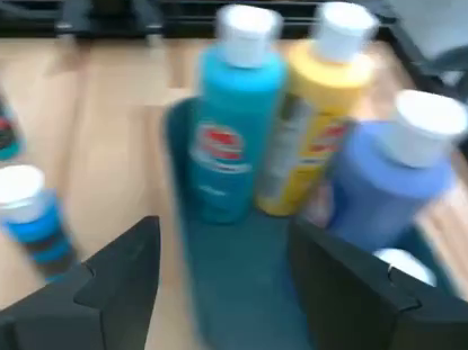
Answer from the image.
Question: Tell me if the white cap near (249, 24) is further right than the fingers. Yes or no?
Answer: yes

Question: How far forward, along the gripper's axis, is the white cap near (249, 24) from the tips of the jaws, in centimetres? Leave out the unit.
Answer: 10.7

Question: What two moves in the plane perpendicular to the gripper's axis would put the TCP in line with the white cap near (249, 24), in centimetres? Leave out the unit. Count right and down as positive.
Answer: 1.7, -7.2

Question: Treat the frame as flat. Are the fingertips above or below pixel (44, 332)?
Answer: above

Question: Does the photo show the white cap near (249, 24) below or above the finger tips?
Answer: above

